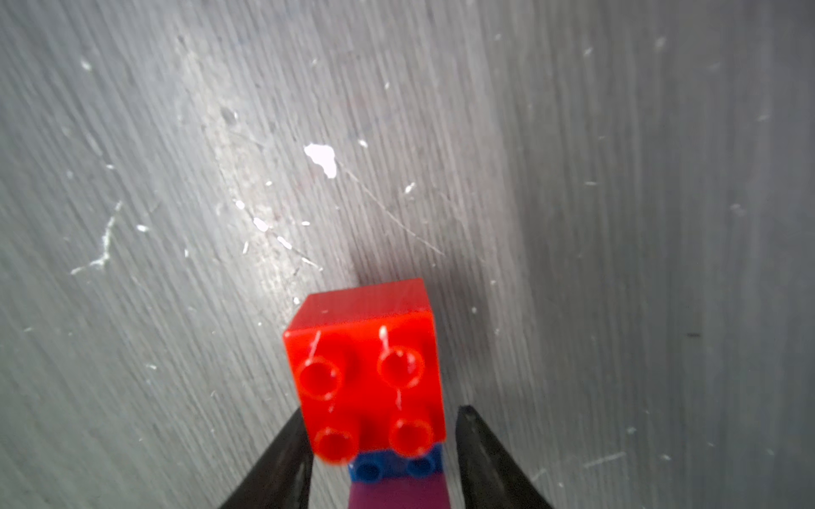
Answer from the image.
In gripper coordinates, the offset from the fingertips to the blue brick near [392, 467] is 0.1 cm to the left, 0.4 cm down and 1.2 cm back.
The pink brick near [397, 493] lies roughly 1.8 cm from the fingertips.
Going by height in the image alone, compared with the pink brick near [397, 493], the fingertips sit higher.
